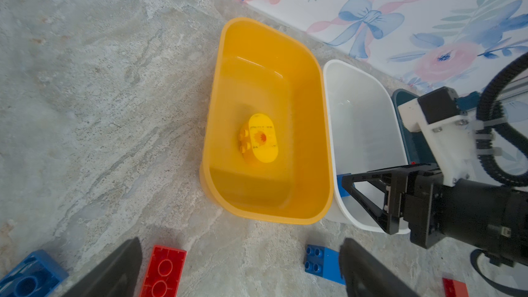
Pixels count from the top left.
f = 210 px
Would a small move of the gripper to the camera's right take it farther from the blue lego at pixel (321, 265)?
No.
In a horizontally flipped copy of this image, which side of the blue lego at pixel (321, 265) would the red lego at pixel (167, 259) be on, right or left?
Right.
